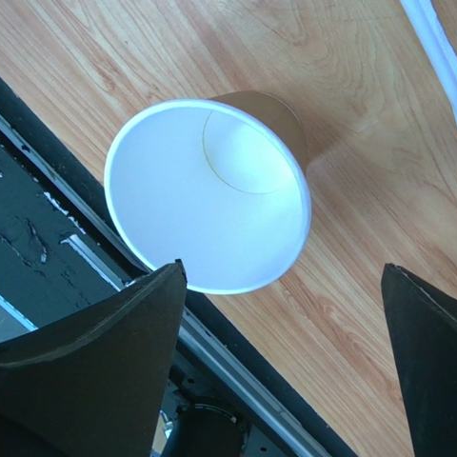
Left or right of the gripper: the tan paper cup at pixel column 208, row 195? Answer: Pretty sure it's left.
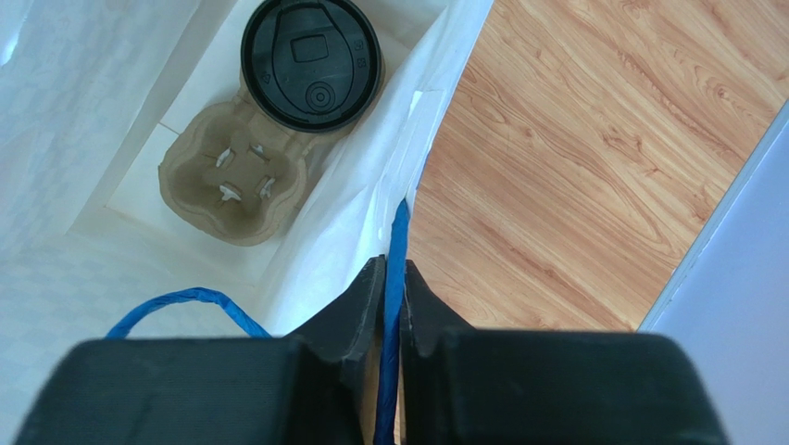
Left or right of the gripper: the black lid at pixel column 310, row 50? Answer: Pretty sure it's left.
